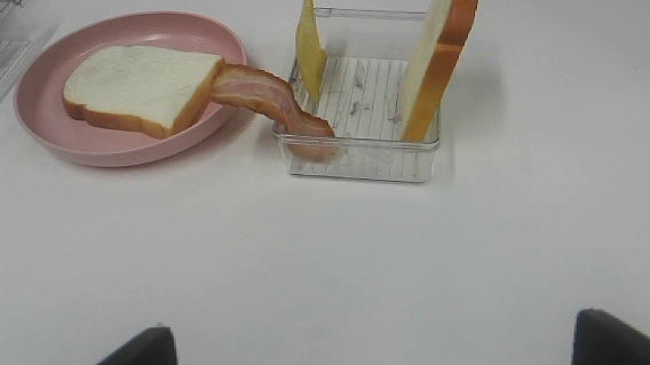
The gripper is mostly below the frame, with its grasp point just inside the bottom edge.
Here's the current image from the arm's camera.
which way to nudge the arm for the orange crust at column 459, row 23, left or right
Right for the orange crust at column 459, row 23.
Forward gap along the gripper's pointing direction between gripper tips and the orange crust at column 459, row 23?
322 mm more.
